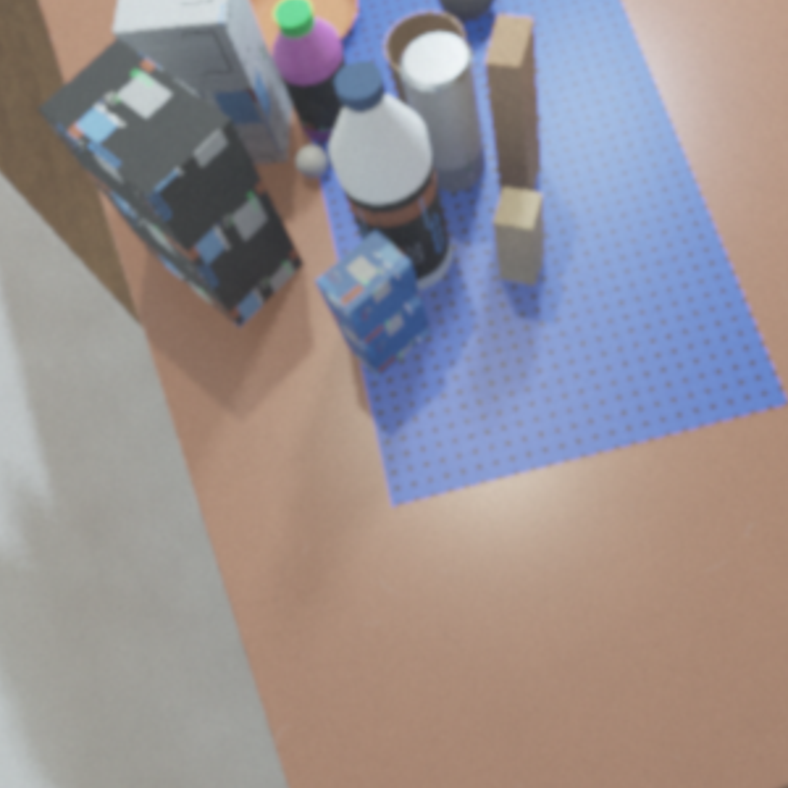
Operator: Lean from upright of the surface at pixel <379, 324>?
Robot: 0°
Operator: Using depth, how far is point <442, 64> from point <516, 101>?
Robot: 63 mm
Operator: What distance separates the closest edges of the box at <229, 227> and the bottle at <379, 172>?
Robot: 57 mm
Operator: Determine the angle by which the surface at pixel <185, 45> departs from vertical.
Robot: 0°
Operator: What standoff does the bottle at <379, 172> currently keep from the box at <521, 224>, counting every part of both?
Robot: 43 mm
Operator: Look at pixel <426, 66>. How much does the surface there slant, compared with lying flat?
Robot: 1°
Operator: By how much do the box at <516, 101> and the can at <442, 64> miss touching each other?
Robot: 19 mm
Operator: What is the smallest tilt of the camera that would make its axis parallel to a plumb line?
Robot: 25°
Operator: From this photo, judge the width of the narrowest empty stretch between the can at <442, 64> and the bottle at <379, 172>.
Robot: 29 mm
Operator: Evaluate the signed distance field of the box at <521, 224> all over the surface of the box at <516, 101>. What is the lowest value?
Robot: 39 mm
